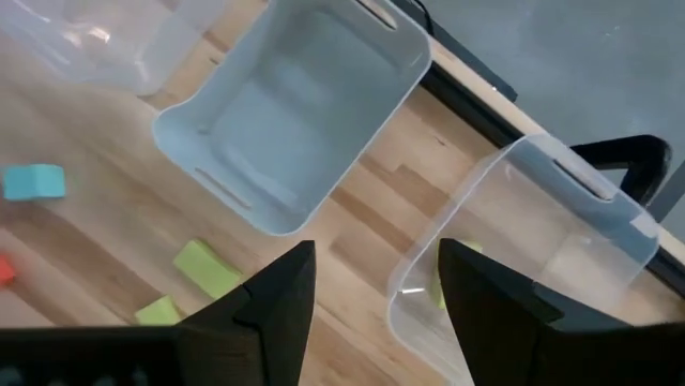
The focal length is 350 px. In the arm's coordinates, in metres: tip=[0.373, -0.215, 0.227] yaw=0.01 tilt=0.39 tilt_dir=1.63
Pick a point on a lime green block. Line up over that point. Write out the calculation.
Lime green block: pixel (215, 277)
Where the gripper would land: (365, 218)
Offset right in the picture ≈ -0.147 m
Offset up in the picture ≈ -0.057 m
Picture right, in the arm's axes = (cos(yaw), sin(yaw)) = (cos(0.01), sin(0.01)) = (1.000, 0.010)
Picture up, in the arm's axes = (-sin(yaw), cos(yaw)) = (-0.010, 1.000)
Move = offset right * picture right + offset up * picture up = -0.147 * (1.000, 0.010) + (-0.057) * (-0.010, 1.000) = (-0.146, -0.058) m
Goal = tip + move = (0.373, -0.215) + (-0.146, -0.058) = (0.227, -0.273) m
Distance to move = sqrt((-0.146)^2 + (-0.058)^2) = 0.157 m
Already lined up (within 0.02 m)? 0.157 >= 0.02, so no
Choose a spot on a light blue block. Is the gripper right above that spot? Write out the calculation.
Light blue block: pixel (32, 181)
Where the gripper would land: (365, 218)
Offset right in the picture ≈ -0.307 m
Offset up in the picture ≈ 0.035 m
Picture right, in the arm's axes = (cos(yaw), sin(yaw)) = (cos(0.01), sin(0.01)) = (1.000, 0.010)
Picture up, in the arm's axes = (-sin(yaw), cos(yaw)) = (-0.010, 1.000)
Move = offset right * picture right + offset up * picture up = -0.307 * (1.000, 0.010) + 0.035 * (-0.010, 1.000) = (-0.307, 0.032) m
Goal = tip + move = (0.373, -0.215) + (-0.307, 0.032) = (0.066, -0.183) m
Distance to move = sqrt((-0.307)^2 + 0.032^2) = 0.309 m
Lined up (within 0.02 m)? 0.309 >= 0.02, so no
